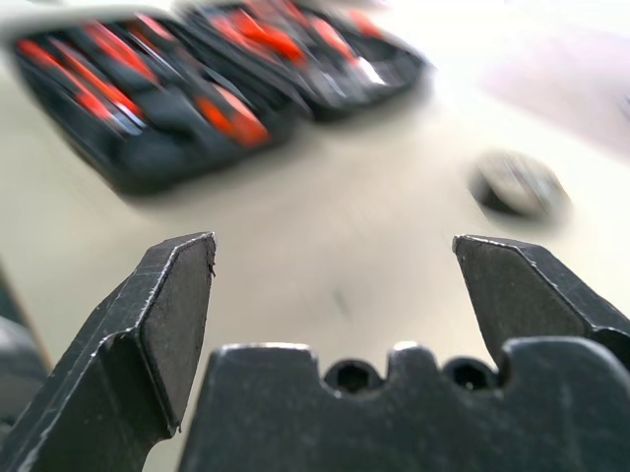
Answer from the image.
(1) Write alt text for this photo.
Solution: A dark gripper reaches over a pale surface, with an open tool case and a small round object blurred in the background.
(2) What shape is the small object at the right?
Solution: It looks round, like a short cylinder or disc.
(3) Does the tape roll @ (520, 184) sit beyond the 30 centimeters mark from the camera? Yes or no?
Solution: No
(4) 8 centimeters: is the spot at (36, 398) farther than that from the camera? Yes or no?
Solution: No
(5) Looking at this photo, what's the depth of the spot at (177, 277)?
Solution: 7.4 centimeters
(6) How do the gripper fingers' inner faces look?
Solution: Dark, rough and slightly grainy
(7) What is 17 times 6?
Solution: 17 times 6 is 102.
